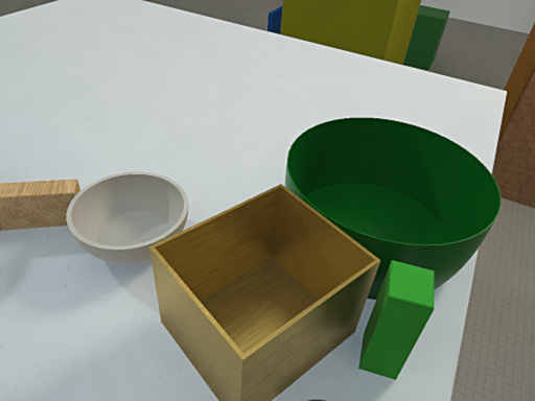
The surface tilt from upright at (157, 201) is 31 degrees.
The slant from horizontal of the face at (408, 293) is 1 degree.
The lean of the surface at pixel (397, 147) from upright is 4 degrees.
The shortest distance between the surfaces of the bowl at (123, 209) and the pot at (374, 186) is 91 mm.
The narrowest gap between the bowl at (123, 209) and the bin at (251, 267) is 44 mm.
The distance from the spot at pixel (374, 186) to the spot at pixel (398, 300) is 248 mm.
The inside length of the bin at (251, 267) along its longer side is 115 mm.
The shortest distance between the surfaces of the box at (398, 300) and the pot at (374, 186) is 24 mm.
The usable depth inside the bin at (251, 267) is 86 mm.
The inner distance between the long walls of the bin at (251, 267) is 100 mm.
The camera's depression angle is 40 degrees.
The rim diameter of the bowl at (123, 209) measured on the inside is 98 mm.
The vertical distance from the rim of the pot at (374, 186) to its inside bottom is 80 mm.
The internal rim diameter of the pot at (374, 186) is 188 mm.
